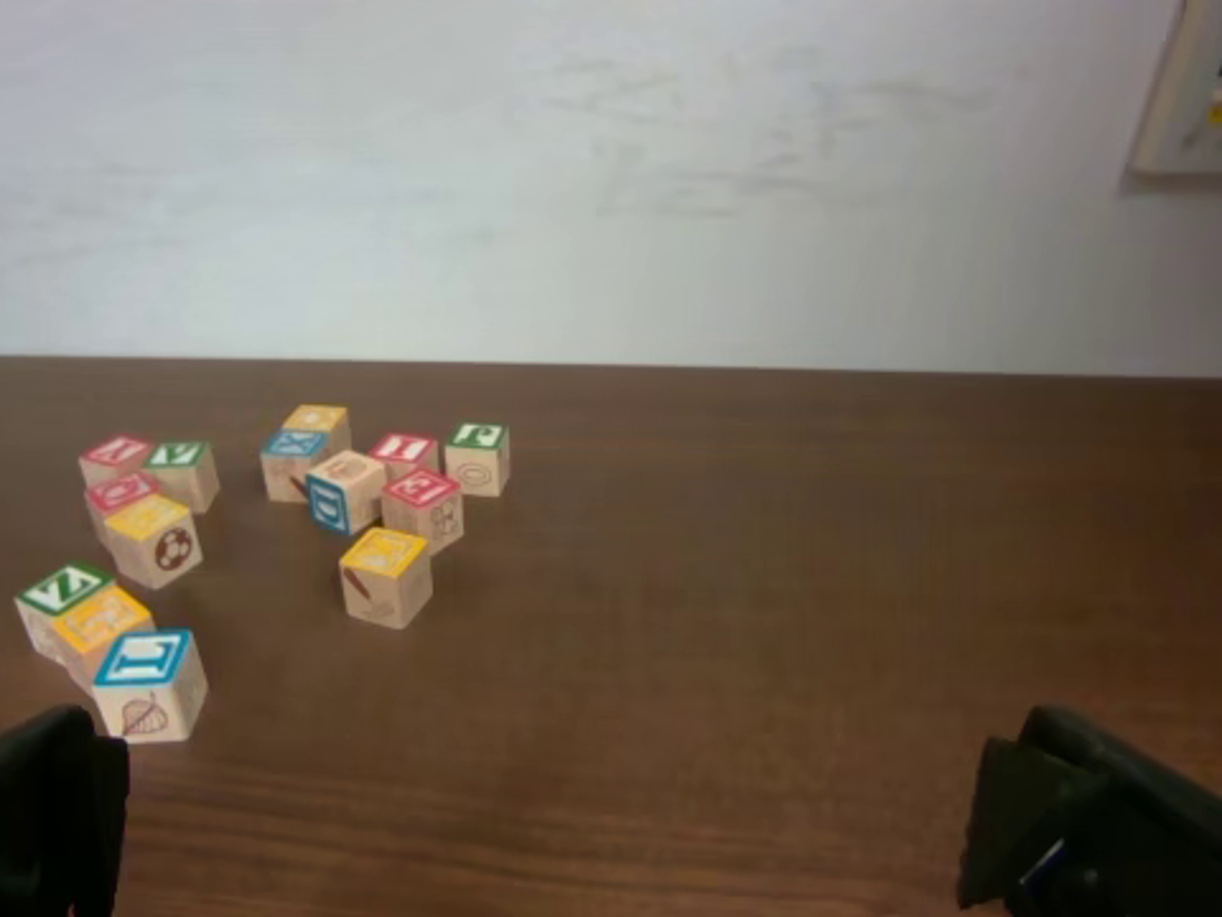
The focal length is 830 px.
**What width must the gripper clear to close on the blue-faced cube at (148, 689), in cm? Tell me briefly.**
The estimated width of the blue-faced cube at (148, 689) is 4 centimeters.

